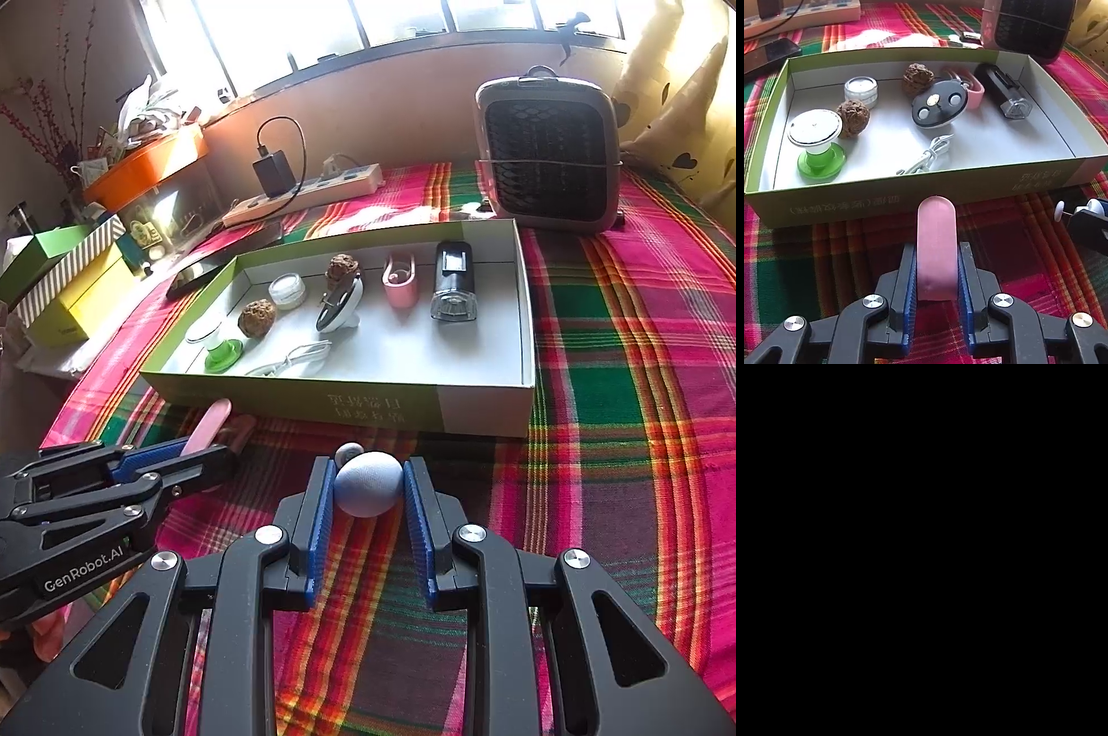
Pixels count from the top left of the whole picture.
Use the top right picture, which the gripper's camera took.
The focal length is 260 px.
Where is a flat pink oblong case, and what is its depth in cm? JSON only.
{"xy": [937, 248], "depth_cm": 10.9}
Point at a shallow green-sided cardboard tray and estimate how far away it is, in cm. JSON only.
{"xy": [835, 208], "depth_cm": 12.9}
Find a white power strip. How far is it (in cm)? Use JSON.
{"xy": [792, 24], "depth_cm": 30.0}
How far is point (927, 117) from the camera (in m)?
0.189
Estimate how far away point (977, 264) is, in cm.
14.0
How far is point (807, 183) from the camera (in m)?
0.151
